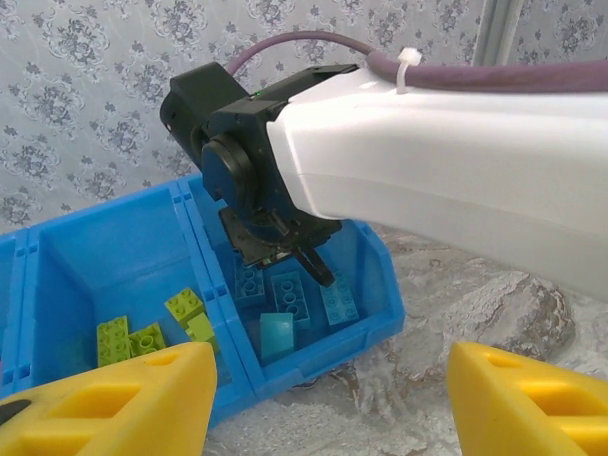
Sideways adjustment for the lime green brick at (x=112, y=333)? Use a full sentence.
With respect to the gripper tips, the lateral displacement of the lime green brick at (x=112, y=333) is 23.0 centimetres to the left.

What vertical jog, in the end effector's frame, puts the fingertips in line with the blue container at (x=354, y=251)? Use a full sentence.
In gripper coordinates, the vertical correction needed to align with the blue container at (x=354, y=251) is 13.3 centimetres down.

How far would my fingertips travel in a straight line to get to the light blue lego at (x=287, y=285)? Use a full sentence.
Measured at the fingertips, my distance to the light blue lego at (x=287, y=285) is 34.7 centimetres.

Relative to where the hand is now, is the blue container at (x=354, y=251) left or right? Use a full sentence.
Horizontally, the blue container at (x=354, y=251) is offset from the gripper to the right.

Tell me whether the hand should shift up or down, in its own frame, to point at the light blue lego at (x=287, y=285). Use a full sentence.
In the tool frame, the vertical direction toward the light blue lego at (x=287, y=285) is down.

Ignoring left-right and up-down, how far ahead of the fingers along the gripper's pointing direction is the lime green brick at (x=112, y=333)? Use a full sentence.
Looking down the gripper's axis, the fingertips are behind the lime green brick at (x=112, y=333) by 24.9 centimetres.

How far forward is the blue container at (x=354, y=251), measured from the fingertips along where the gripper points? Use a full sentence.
For the fingertips to be even with the blue container at (x=354, y=251), the arm must advance 27.7 centimetres.

